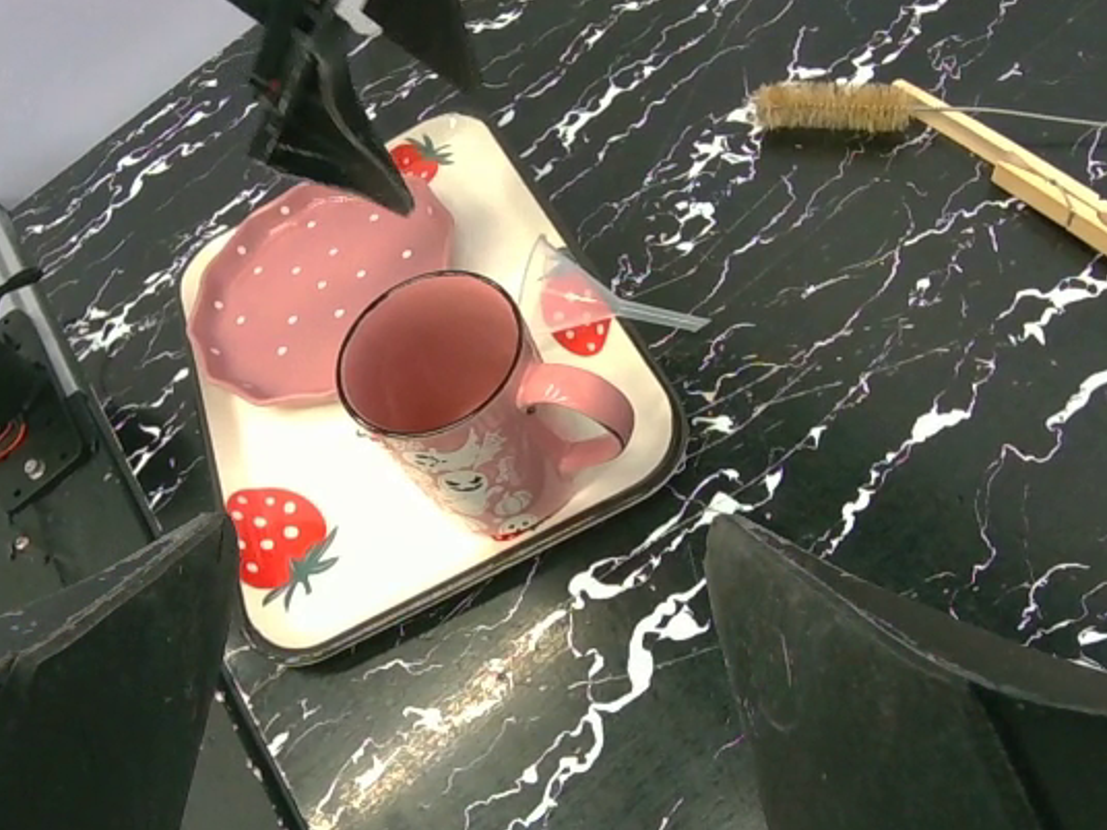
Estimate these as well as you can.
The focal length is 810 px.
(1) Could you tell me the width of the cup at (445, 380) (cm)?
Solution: About 7.9 centimeters across.
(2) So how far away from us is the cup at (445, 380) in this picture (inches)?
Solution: It's 15.7 inches away.
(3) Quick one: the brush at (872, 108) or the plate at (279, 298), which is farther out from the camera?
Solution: It's the plate.
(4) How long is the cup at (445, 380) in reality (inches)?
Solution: Probably 5.3 inches.
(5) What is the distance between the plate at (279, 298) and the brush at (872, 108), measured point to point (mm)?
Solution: Best guess: 393 millimeters.
